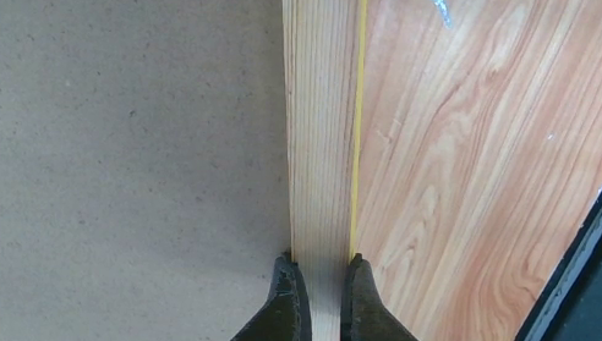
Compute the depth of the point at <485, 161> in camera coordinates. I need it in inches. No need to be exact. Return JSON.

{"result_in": 9}

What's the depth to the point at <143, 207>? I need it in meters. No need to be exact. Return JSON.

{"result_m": 0.23}

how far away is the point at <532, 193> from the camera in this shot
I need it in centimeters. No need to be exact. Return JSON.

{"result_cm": 23}

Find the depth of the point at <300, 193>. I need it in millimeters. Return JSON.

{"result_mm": 135}

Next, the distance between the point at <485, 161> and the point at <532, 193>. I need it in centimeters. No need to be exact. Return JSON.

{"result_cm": 3}

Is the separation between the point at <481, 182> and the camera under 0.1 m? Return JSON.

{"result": false}

